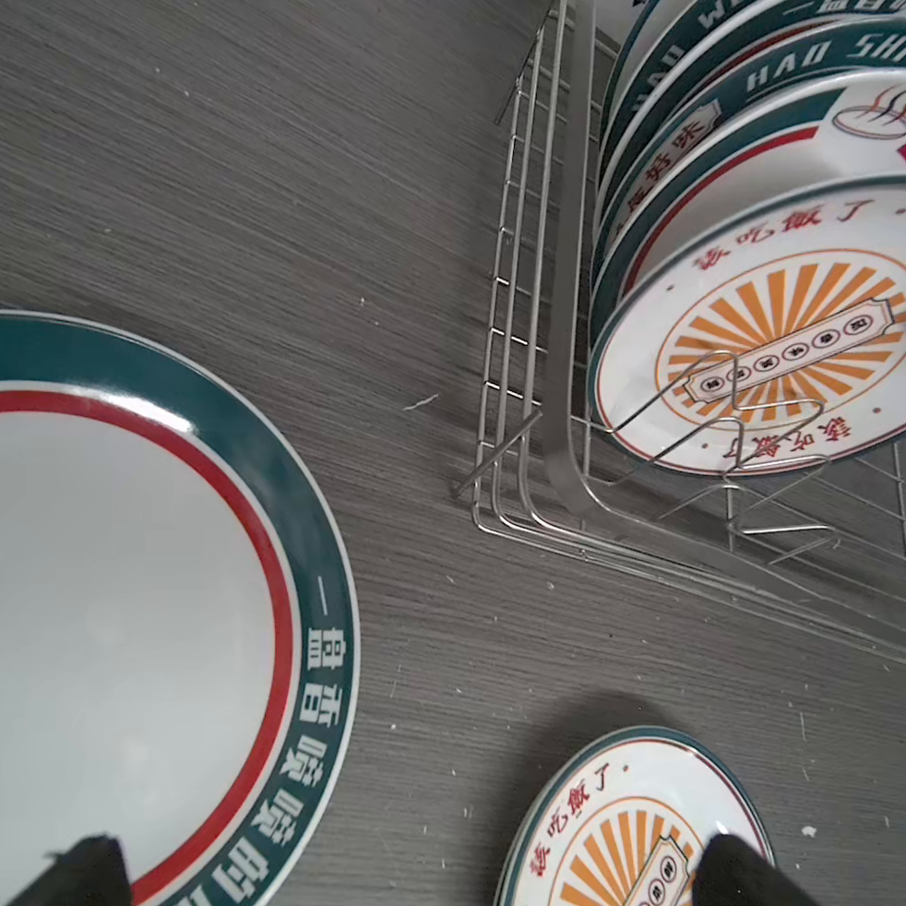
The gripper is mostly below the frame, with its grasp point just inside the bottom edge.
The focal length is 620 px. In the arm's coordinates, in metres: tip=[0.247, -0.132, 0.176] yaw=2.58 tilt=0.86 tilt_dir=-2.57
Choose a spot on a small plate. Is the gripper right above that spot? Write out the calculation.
Small plate: pixel (863, 121)
Going straight down, the gripper lands at: (224, 793)
Offset right in the image: about 0.203 m
Offset up in the image: about 0.231 m
Image right, in the arm's axes = (cos(yaw), sin(yaw)) = (cos(2.58), sin(2.58)) = (-0.846, 0.533)
Image up, in the arm's axes = (-sin(yaw), cos(yaw)) = (-0.533, -0.846)
Move = offset right * image right + offset up * image up = 0.203 * (-0.846, 0.533) + 0.231 * (-0.533, -0.846) = (-0.295, -0.087) m
Target = tip + move = (0.247, -0.132) + (-0.295, -0.087) = (-0.048, -0.219) m
Distance to move = sqrt((-0.295)^2 + (-0.087)^2) = 0.308 m
Lined up (within 0.02 m)? 0.308 >= 0.02, so no
